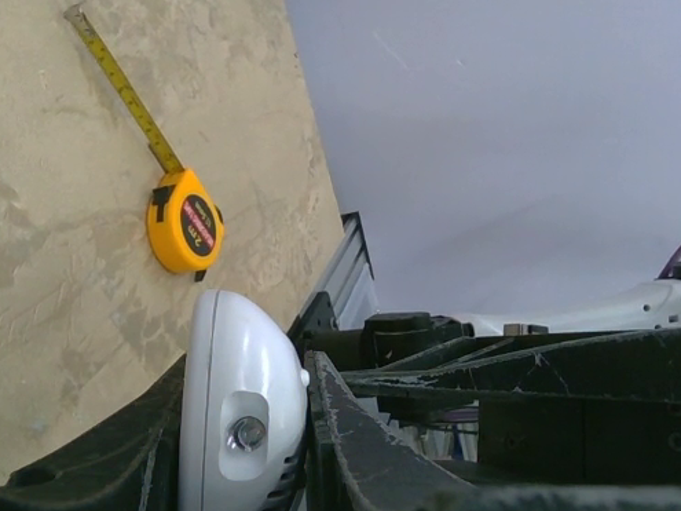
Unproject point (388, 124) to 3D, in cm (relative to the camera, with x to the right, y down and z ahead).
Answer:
(5.8, -16.2, 74.5)

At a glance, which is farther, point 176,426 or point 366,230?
point 366,230

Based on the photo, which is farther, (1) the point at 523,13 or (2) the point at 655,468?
(1) the point at 523,13

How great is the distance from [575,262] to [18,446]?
0.68 meters

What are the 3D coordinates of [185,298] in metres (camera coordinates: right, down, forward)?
(-0.103, 0.028, 0.382)

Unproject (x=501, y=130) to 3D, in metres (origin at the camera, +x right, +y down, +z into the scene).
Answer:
(0.188, -0.148, 0.719)

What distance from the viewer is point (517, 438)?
0.742 feet

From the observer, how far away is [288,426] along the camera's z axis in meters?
0.09

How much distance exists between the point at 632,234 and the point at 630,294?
0.25m

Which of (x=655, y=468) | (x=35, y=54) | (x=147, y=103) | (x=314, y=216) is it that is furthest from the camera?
(x=314, y=216)

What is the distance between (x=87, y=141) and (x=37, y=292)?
0.307 ft

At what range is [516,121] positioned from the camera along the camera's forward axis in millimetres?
712

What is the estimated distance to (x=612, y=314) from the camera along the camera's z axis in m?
0.50

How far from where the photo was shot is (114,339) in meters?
0.31

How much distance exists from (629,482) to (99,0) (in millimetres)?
354

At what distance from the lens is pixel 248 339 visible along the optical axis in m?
0.09

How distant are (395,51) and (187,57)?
34.2 cm

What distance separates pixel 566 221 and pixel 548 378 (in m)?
0.60

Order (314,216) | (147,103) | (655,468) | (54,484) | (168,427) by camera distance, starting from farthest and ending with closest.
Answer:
(314,216) → (147,103) → (655,468) → (168,427) → (54,484)

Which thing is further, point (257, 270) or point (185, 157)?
point (257, 270)

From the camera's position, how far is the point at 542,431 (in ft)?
0.72

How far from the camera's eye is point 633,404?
0.632 ft

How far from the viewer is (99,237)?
310mm
